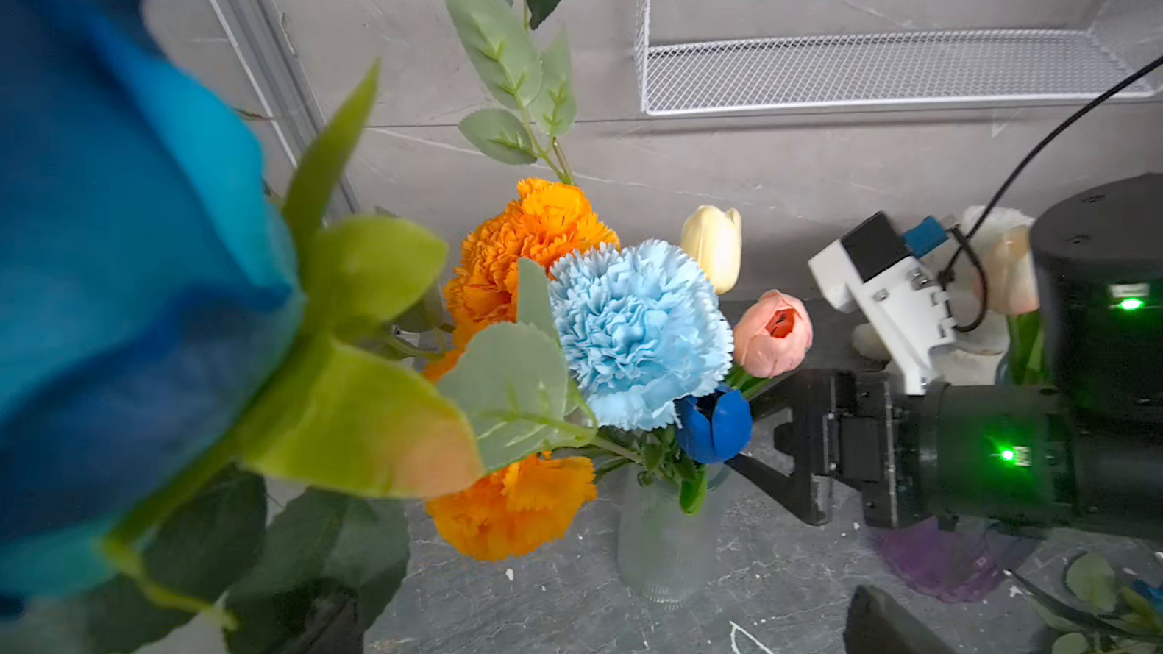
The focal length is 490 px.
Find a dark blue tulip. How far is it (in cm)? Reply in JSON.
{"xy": [713, 426], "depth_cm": 22.2}
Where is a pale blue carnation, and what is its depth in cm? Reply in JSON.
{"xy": [634, 332], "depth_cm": 16.4}
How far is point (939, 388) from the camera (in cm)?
23.1
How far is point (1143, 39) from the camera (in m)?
0.416
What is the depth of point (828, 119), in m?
0.544
